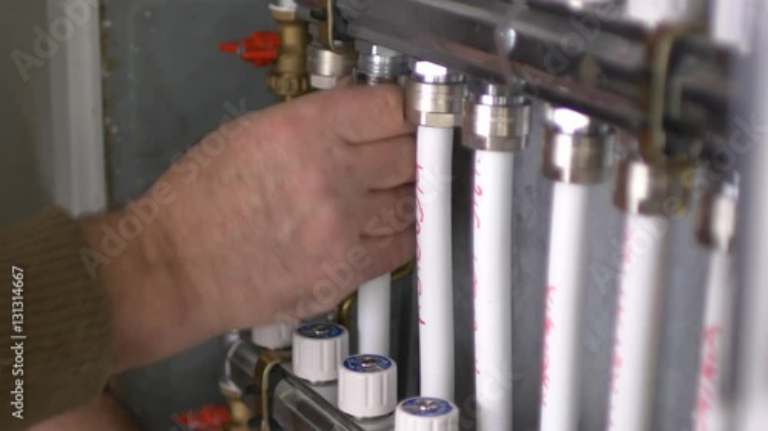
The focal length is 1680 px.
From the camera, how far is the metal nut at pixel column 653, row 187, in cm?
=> ~67.6 cm.
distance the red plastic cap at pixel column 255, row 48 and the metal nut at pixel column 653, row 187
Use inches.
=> ~13.4 in.
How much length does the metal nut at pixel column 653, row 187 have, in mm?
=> ~30 mm.
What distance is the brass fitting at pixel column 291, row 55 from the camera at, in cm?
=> ~93.2 cm.
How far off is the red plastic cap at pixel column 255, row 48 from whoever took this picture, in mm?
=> ~952 mm.
